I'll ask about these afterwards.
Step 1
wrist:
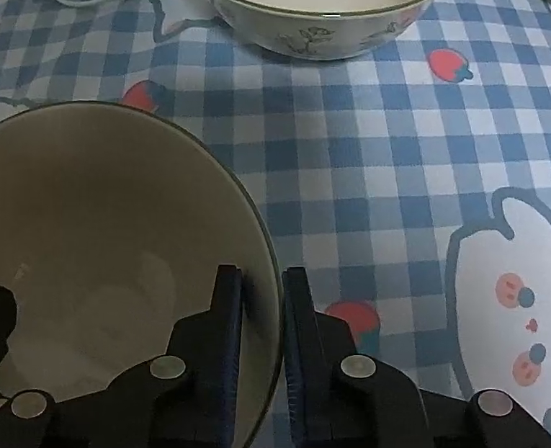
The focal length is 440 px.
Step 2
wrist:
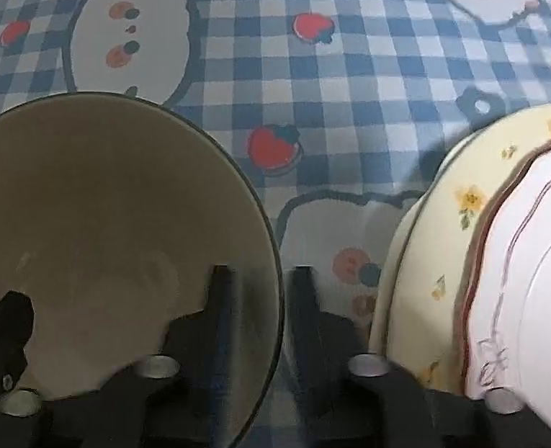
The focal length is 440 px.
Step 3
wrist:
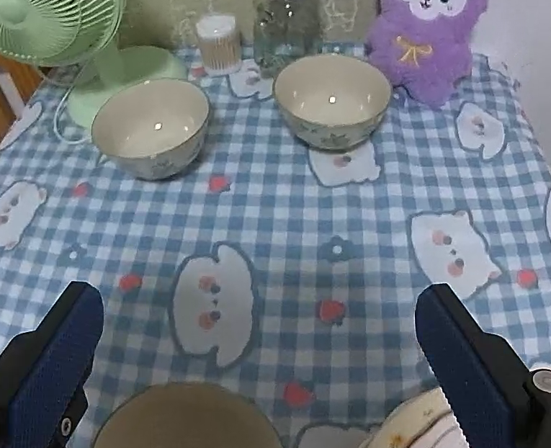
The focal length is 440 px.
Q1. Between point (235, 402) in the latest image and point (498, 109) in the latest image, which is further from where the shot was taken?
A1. point (498, 109) in the latest image

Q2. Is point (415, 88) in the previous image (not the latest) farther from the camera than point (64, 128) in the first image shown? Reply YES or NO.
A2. YES.

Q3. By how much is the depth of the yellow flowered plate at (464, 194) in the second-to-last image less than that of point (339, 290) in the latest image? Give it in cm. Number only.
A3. 23.9

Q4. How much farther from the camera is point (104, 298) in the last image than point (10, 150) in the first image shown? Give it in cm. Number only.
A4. 26.5

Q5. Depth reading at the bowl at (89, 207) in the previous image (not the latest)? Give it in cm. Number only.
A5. 14.7

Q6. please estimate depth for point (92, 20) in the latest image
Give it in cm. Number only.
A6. 37.6

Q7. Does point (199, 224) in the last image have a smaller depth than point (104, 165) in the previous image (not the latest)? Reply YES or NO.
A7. NO.

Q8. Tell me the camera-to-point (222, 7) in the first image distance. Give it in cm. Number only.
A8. 15.2

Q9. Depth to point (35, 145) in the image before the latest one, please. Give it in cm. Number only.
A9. 13.1

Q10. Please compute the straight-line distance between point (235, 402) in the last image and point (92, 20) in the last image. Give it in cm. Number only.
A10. 36.5

